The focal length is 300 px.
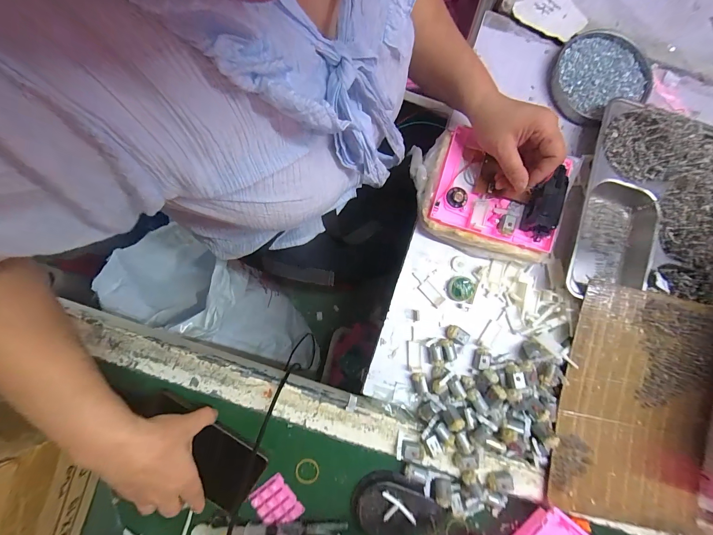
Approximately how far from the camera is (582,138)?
45.0 centimetres

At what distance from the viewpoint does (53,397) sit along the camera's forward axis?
26.8 centimetres

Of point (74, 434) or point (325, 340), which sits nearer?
point (74, 434)

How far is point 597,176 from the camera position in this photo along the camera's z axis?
40.4cm

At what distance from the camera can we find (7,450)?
0.872ft

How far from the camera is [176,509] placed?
1.135ft

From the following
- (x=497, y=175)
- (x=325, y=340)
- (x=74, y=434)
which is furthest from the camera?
(x=325, y=340)

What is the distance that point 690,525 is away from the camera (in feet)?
1.27

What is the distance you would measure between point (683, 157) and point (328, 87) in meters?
0.49

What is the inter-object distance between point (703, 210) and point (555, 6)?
1.184 feet

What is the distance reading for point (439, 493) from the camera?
0.38 metres

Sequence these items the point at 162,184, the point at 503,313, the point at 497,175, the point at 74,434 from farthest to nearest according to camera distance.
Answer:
the point at 503,313 > the point at 497,175 > the point at 74,434 > the point at 162,184

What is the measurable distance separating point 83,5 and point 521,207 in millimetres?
441

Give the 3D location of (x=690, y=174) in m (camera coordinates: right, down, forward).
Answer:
(0.434, -0.120, 0.394)

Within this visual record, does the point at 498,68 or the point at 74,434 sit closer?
the point at 74,434

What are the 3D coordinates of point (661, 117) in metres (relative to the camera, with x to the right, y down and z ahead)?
(0.409, -0.202, 0.407)

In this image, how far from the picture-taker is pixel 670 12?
477 millimetres

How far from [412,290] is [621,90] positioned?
43.0 centimetres

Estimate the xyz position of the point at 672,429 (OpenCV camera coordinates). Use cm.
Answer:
(40.3, 20.6, 38.7)

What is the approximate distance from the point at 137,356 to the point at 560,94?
27.65 inches

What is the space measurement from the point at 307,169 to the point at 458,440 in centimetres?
36.9

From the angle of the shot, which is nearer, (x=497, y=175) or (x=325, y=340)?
(x=497, y=175)

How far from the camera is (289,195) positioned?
0.27 metres
